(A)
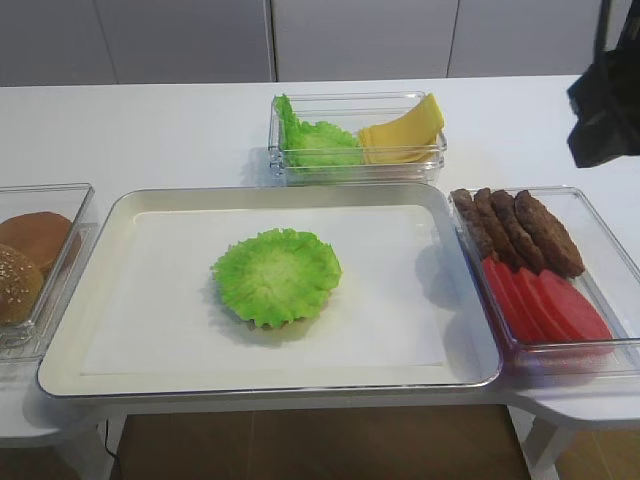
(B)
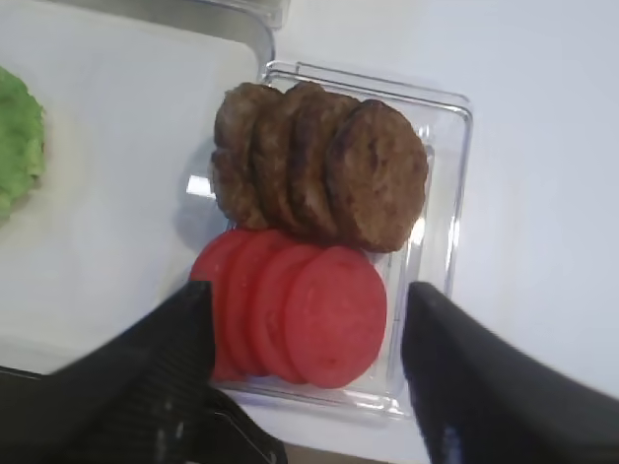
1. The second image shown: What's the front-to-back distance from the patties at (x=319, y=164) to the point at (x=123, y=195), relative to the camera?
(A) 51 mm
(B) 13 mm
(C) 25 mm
(A)
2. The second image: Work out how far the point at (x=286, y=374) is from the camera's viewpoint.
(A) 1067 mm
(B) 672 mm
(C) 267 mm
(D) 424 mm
(C)
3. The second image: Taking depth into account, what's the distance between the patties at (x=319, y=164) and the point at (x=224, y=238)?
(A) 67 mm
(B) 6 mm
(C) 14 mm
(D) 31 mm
(A)
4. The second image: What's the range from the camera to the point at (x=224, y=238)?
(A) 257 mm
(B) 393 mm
(A)
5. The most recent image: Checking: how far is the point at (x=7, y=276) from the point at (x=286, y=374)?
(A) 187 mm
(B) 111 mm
(A)
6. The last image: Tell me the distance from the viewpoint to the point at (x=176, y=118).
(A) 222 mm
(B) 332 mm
(B)
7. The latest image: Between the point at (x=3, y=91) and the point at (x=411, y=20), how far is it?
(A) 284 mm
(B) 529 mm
(A)
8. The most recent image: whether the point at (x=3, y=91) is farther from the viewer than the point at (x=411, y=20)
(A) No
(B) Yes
(A)
